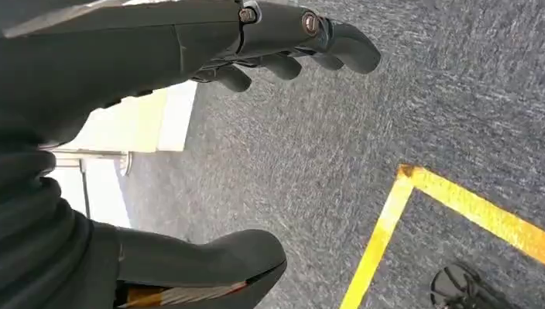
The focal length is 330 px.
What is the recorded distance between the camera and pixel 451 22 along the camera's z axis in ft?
1.925

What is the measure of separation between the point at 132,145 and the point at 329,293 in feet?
4.214

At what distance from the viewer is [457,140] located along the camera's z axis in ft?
1.902

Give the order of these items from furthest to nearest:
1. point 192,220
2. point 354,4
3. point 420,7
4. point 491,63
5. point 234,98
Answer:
point 192,220 > point 234,98 > point 354,4 > point 420,7 > point 491,63

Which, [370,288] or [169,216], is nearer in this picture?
[370,288]

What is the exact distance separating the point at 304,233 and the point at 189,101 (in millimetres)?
997

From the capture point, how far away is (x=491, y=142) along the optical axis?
533mm

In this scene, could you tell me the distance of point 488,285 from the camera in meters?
0.536

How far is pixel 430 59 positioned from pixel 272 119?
0.543 meters

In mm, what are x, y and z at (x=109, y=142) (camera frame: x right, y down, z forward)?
(-815, -59, 1688)

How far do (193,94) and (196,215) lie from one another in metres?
0.583

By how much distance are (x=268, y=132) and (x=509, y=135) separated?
0.700 metres

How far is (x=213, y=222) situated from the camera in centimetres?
141.1

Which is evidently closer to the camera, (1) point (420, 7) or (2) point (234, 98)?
(1) point (420, 7)

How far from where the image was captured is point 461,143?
57.4 centimetres

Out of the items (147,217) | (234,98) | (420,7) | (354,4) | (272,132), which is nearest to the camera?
(420,7)

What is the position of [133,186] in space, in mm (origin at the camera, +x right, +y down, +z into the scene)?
(-1064, 243, 2591)

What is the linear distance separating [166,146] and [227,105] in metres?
0.561

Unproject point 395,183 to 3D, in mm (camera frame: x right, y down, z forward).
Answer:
(259, 62, 686)

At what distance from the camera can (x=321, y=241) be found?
0.864 meters

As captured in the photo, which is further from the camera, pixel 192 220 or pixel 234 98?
pixel 192 220

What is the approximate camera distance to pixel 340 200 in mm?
815

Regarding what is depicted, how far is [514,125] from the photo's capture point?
505 mm
